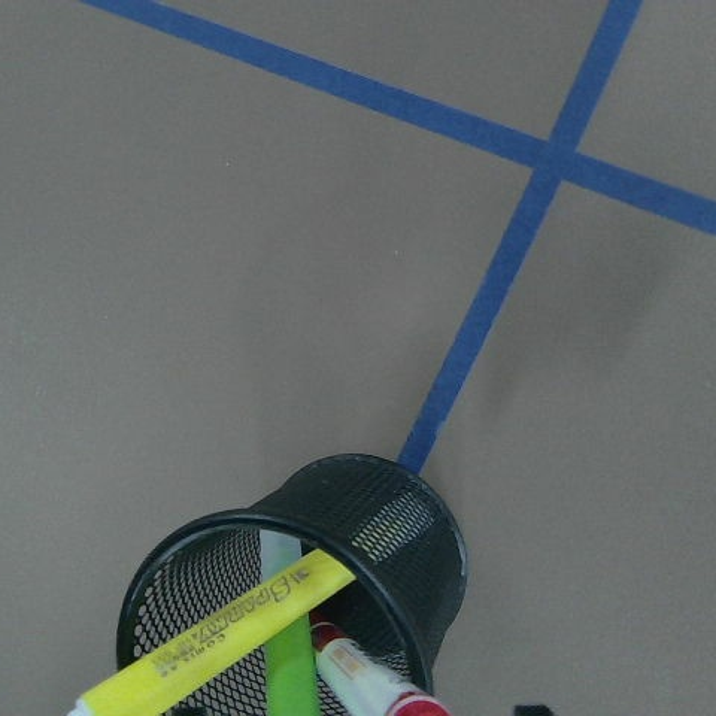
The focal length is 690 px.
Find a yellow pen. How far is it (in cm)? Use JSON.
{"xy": [223, 643], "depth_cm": 20.6}
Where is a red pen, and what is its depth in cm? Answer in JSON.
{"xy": [373, 691], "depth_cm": 18.5}
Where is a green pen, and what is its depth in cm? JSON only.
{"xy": [291, 674], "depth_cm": 21.0}
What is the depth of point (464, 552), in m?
0.260
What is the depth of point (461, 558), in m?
0.259
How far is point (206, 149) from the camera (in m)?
0.286
